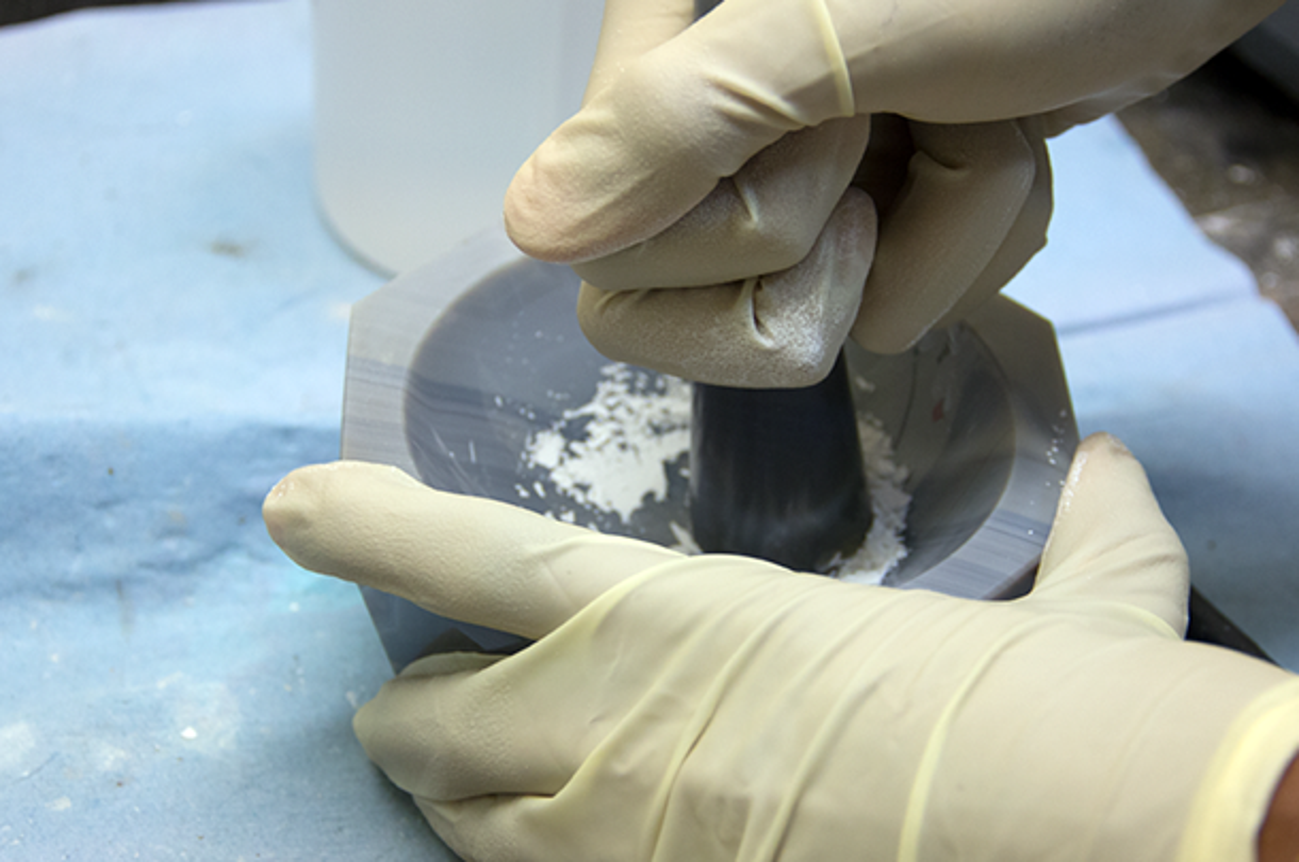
the mortar near (535,365) z-depth (cm) = 32.3
the black pestle near (778,473) grasp width (cm) = 3.2
the black pestle near (778,473) distance from lens (cm) = 29.3
